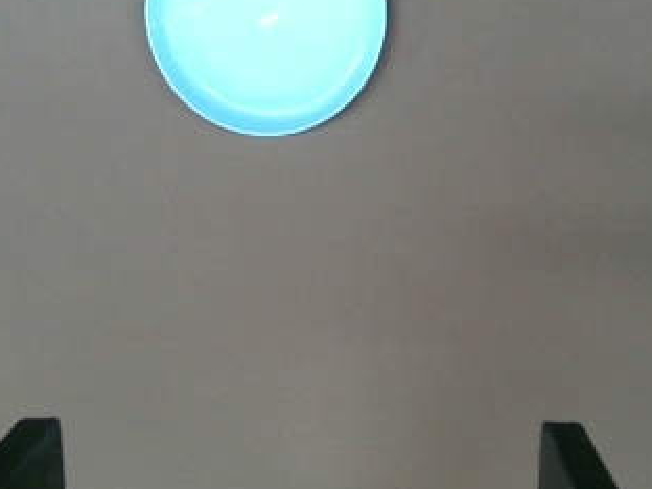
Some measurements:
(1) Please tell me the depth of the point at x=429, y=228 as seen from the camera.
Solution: 0.652m
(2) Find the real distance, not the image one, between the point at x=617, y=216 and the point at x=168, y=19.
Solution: 0.384m
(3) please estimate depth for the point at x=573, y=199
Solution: 0.629m
